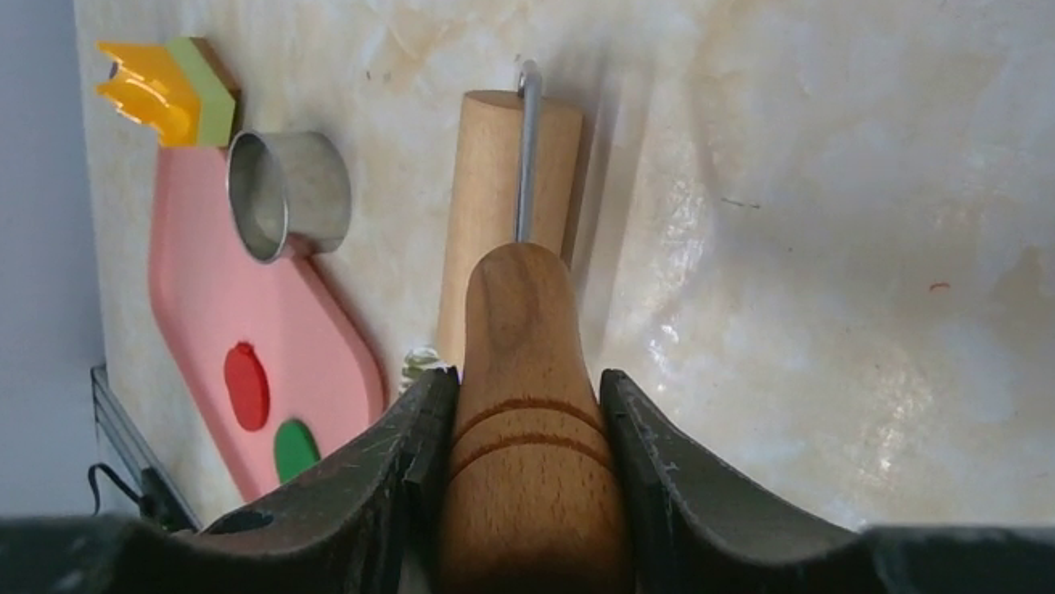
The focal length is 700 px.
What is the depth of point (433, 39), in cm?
28.8
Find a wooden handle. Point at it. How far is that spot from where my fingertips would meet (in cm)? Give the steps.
Where the fingertips would meet: pixel (532, 382), depth ≈ 14.9 cm
Wooden handle: pixel (533, 546), depth ≈ 9.3 cm
Forward = object depth - fingertip depth = 9.3 - 14.9 = -5.6 cm
Right of the fingertips ≈ 0.2 cm
Down from the fingertips ≈ 1.4 cm
Distance = √(forward² + right² + down²) = √((-5.6)² + 0.2² + 1.4²) = 5.8 cm
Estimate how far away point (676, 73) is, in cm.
21.0
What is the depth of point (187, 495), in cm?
65.1
